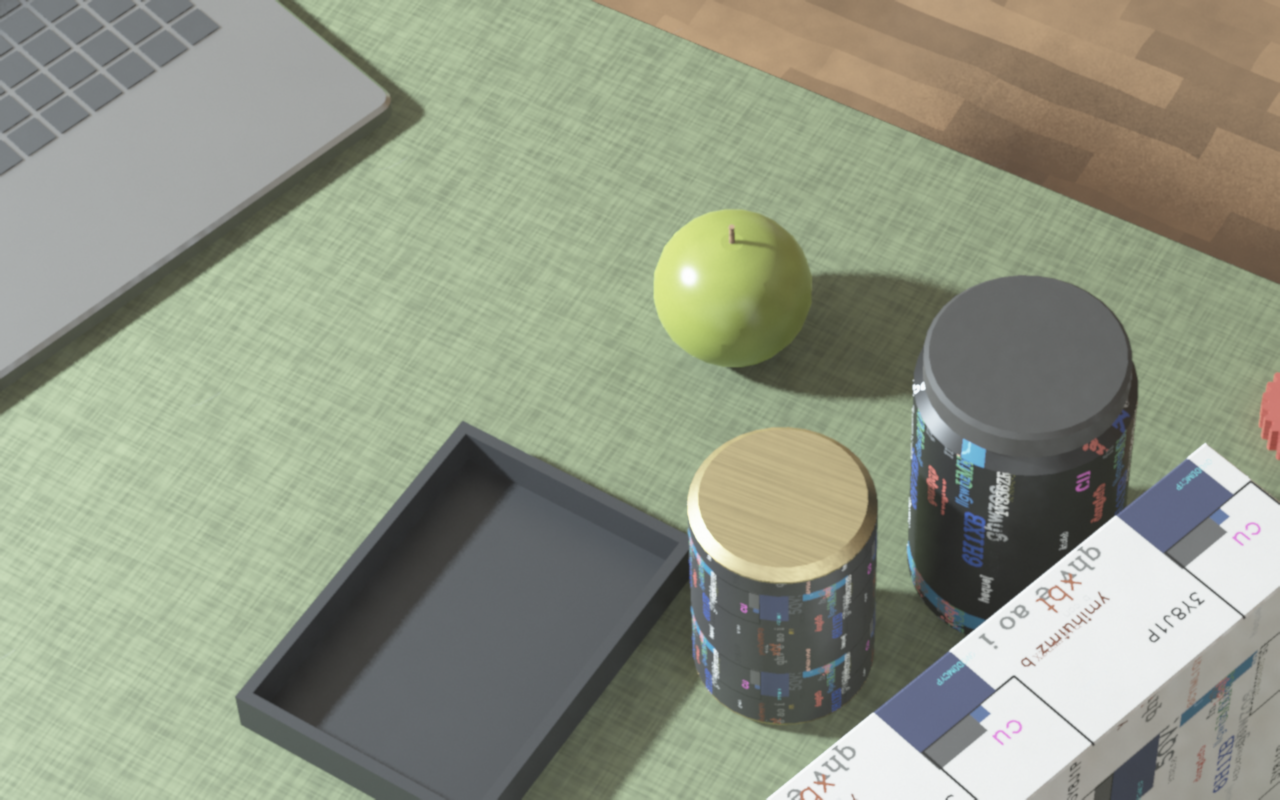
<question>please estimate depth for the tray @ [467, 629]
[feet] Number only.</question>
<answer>5.4</answer>
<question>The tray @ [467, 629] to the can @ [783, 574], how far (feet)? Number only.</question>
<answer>0.6</answer>
